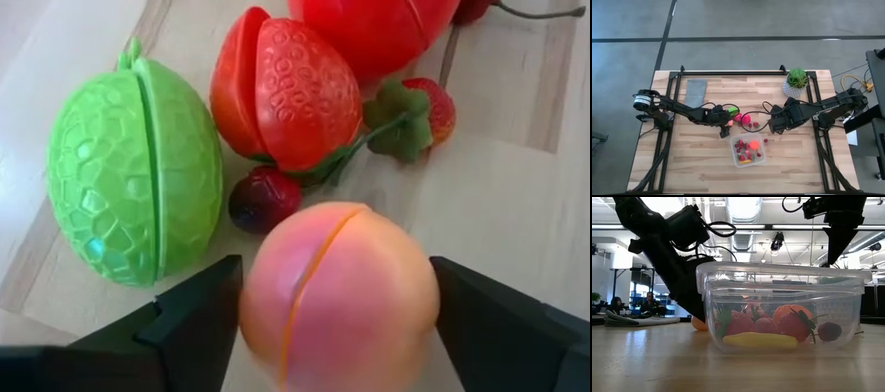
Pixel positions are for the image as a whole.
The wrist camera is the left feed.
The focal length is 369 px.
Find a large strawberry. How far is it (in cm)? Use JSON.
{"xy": [293, 97], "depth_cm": 10.3}
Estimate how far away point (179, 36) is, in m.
0.155
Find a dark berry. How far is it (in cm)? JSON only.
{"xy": [263, 199], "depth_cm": 11.1}
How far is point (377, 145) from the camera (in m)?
0.131
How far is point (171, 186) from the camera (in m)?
0.095
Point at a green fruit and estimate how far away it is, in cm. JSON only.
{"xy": [136, 180], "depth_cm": 9.3}
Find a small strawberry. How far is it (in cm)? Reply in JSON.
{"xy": [425, 111], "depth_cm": 11.8}
